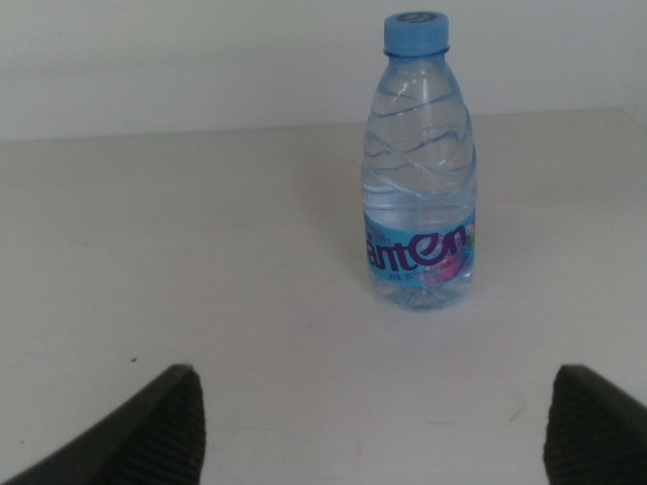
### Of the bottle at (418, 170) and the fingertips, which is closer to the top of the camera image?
The bottle at (418, 170)

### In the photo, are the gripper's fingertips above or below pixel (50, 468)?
Above

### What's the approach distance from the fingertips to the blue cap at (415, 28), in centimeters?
19.8 centimeters

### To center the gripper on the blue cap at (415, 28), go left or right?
Right

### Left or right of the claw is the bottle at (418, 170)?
Right

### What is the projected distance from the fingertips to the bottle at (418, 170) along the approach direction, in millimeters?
207 millimeters

